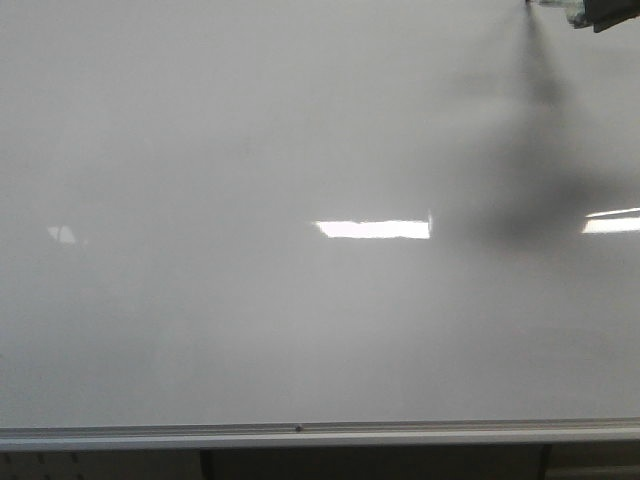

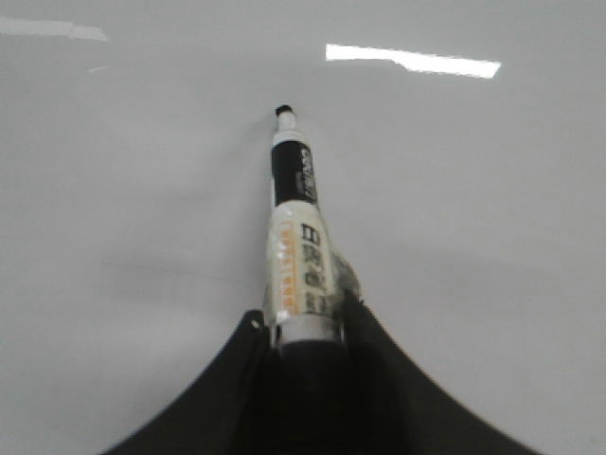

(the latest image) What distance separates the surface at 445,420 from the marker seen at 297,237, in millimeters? About 61 mm
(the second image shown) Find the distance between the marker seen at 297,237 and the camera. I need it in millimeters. About 120 mm
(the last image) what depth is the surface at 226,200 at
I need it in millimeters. About 196 mm
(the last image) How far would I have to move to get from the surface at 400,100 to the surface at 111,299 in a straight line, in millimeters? About 149 mm
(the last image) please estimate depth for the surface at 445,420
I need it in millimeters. About 69 mm
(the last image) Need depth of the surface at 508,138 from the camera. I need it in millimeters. About 179 mm
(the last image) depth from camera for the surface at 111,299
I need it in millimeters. About 207 mm
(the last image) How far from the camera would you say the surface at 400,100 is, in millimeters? About 183 mm
